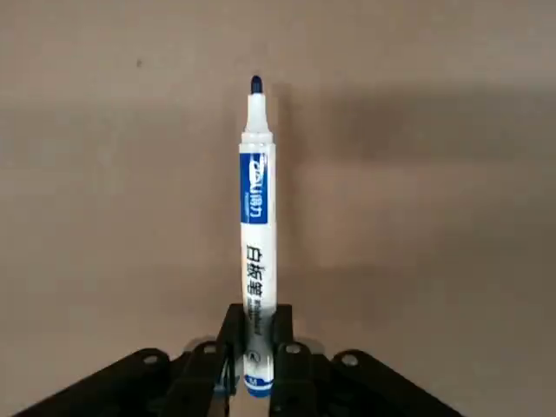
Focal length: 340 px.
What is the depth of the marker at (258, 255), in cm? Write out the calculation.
True size ≈ 13.3 cm
Edges: (256, 76), (260, 396)
Size in pixels = √((260 − 256)² + (396 − 76)²) = 320 px
Depth = focal length × true size ÷ size in pixels = 340 × 13.3 ÷ 320 = 14.1 cm
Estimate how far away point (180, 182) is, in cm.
17.1
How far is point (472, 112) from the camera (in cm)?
14.6
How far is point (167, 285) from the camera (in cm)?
19.0
